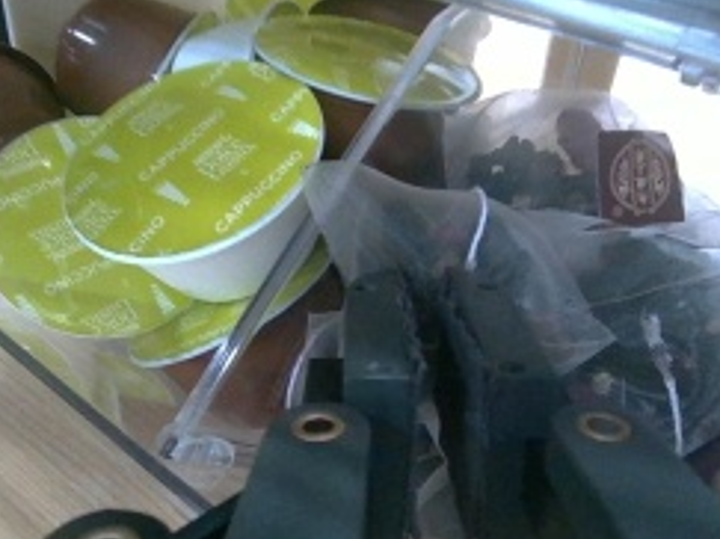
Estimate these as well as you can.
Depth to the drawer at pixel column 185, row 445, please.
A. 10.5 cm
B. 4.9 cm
A

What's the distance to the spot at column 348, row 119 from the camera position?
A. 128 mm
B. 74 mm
A

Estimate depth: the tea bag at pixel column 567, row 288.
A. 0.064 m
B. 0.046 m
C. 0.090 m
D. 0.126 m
C

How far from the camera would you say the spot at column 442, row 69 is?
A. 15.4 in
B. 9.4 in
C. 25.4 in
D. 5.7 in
D

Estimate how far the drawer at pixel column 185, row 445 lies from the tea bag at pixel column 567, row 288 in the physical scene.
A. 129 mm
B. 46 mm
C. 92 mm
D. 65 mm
D

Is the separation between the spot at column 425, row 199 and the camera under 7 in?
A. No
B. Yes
B

